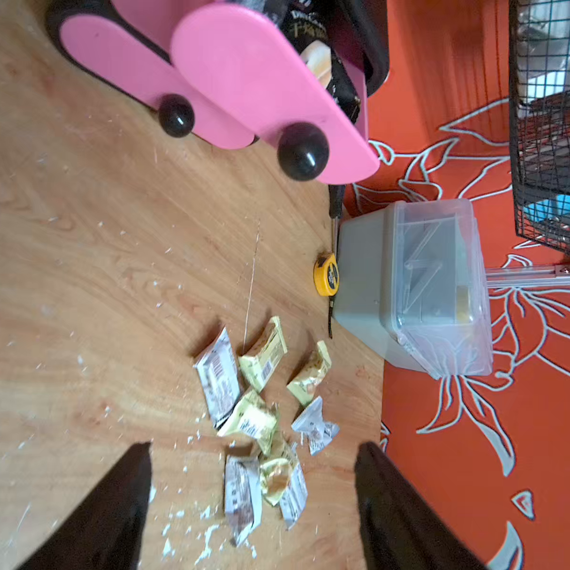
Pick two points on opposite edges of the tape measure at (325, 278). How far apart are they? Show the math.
True size ≈ 6.3 cm
Edge pixels: (322, 256), (329, 296)
Size in pixels = √((329 − 322)² + (296 − 256)²) = 41 px
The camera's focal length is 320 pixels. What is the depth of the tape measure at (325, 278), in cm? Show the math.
Distance from the camera = focal length × true size ÷ size in pixels = 320 × 6.3 ÷ 41 = 49.2 cm
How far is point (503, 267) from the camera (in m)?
0.740
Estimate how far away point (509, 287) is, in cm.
73.9
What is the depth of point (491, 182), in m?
0.543
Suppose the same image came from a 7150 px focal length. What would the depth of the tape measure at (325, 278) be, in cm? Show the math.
Distance from the camera = focal length × true size ÷ size in pixels = 7150 × 6.3 ÷ 41 = 1098.7 cm
